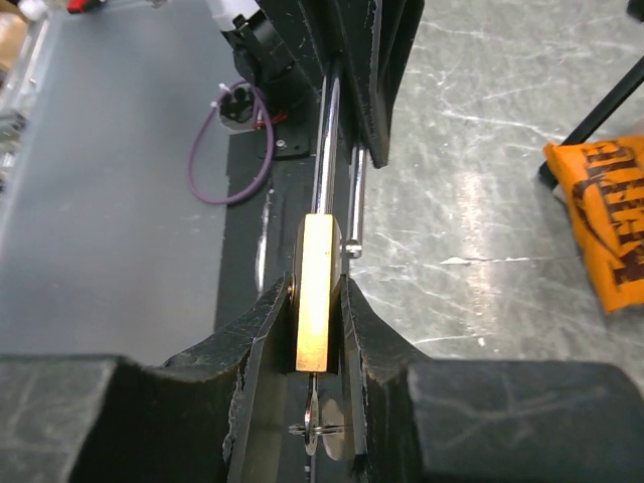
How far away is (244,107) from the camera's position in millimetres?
554

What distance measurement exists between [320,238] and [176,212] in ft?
1.490

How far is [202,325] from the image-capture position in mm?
456

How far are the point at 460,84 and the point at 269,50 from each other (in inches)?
9.70

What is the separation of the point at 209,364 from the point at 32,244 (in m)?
0.631

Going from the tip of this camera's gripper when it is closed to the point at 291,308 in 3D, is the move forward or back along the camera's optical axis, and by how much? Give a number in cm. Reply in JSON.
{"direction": "back", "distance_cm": 2.2}

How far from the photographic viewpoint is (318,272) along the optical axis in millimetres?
114

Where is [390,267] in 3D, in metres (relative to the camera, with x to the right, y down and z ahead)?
(0.068, 0.031, 0.439)

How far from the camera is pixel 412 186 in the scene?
46.8 centimetres

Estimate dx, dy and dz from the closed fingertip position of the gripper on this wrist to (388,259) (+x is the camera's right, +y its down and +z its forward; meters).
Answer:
(0.072, 0.003, 0.294)

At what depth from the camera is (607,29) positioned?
0.488m

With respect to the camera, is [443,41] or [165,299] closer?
[165,299]

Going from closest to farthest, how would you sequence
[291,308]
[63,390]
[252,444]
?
1. [63,390]
2. [252,444]
3. [291,308]

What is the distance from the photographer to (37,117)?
65.5cm

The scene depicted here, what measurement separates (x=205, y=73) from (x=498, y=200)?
1.518 ft

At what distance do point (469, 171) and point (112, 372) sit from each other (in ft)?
1.541

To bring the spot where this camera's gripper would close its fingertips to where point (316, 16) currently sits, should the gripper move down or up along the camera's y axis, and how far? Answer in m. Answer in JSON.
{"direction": "up", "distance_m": 0.099}

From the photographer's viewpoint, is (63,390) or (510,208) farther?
(510,208)

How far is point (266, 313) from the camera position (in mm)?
106

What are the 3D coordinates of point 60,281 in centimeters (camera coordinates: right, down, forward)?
(-35.9, 5.6, 52.4)

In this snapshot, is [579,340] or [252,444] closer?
[252,444]

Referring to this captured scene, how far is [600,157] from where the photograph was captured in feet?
1.202

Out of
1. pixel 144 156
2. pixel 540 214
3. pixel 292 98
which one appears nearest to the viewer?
pixel 540 214

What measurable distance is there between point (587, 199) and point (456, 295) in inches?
5.94

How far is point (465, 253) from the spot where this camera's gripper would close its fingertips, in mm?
317

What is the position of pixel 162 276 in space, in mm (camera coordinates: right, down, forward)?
(-208, 46, 492)

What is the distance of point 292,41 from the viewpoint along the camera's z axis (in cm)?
14.9
